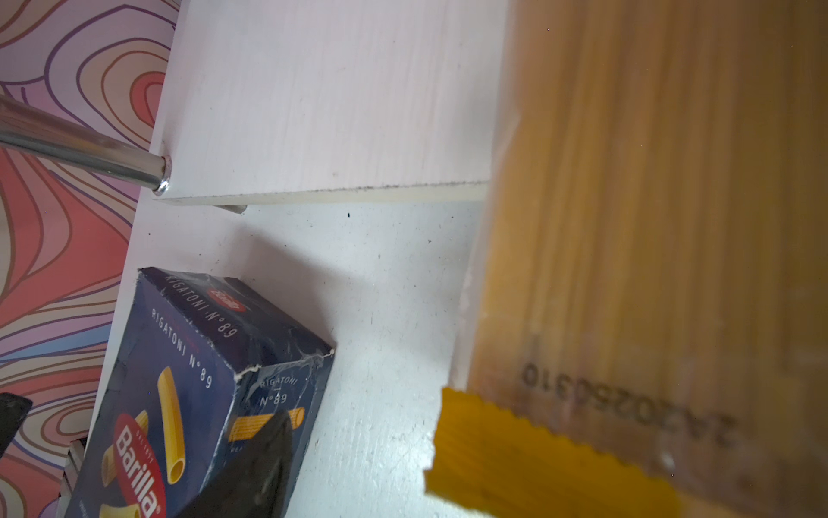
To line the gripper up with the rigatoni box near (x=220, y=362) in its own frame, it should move 9 cm to the left and 2 cm down.
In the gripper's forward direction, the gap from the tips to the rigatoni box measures 5 cm.
